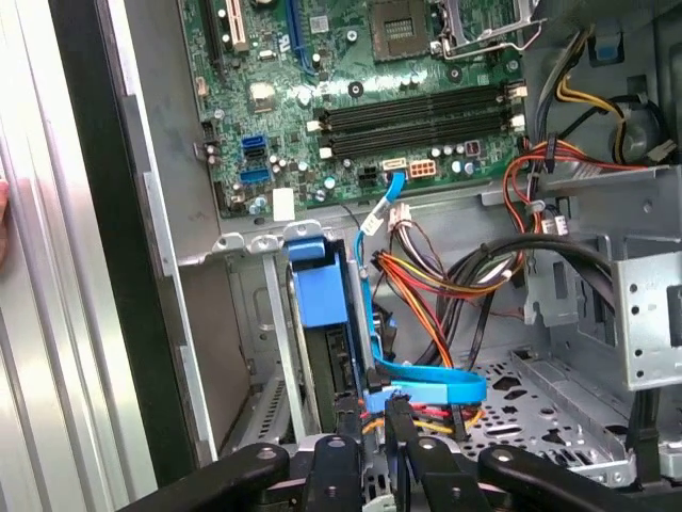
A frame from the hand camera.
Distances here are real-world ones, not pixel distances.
The vector from the spot at [536, 203] to the spot at [589, 122] has a length of 99 mm.
Checking the spot at [637, 468] against the spot at [536, 203], the farther from the camera turns out to be the spot at [536, 203].
From where the picture was taken, the spot at [589, 122] is about 340 mm away.
